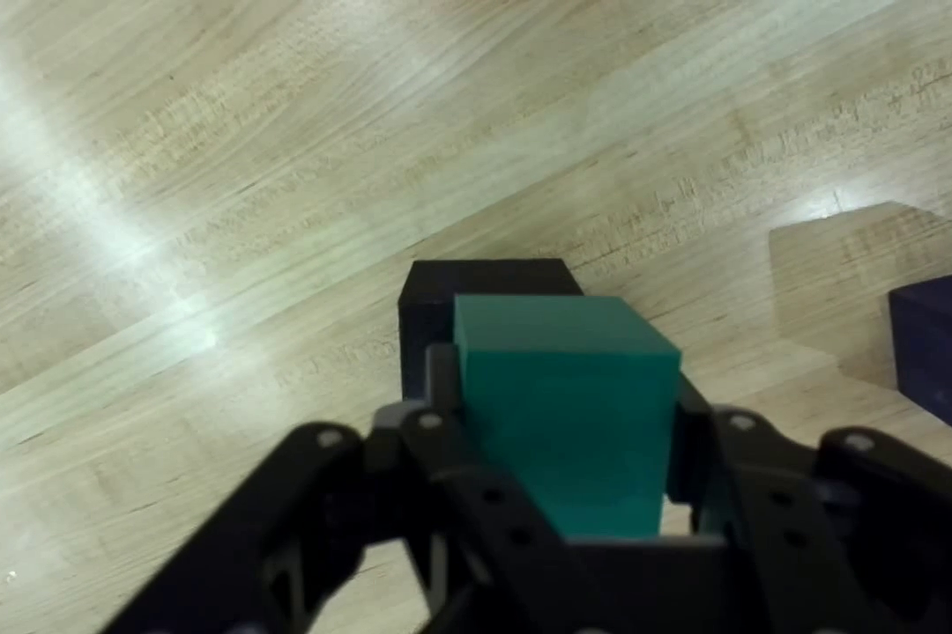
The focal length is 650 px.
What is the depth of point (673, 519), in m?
0.320
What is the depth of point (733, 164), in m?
0.267
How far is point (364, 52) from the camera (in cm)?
26.5
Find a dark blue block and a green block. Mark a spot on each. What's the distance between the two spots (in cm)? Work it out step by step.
Dark blue block: at (938, 305), depth ≈ 25.3 cm
Green block: at (569, 368), depth ≈ 13.6 cm
Difference in the image plane ≈ 17.0 cm
Depth difference = 25.3 − 13.6 = 11.7 cm
Distance = √(difference in the image plane² + depth difference²) = √(17.0² + 11.7²) = 20.6 cm
